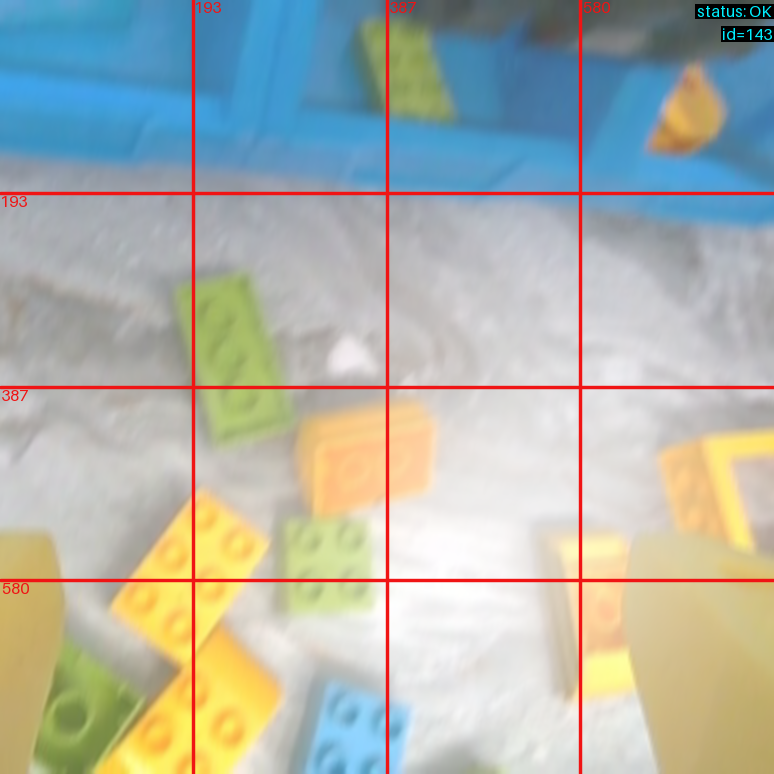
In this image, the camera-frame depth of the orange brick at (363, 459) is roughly 0.309 m.
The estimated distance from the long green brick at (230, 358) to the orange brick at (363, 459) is 0.064 m.
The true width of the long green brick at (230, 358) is 0.033 m.
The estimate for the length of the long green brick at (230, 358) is 0.064 m.
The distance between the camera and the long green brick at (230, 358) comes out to 0.327 m.
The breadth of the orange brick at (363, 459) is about 0.036 m.
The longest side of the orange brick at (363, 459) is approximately 0.053 m.
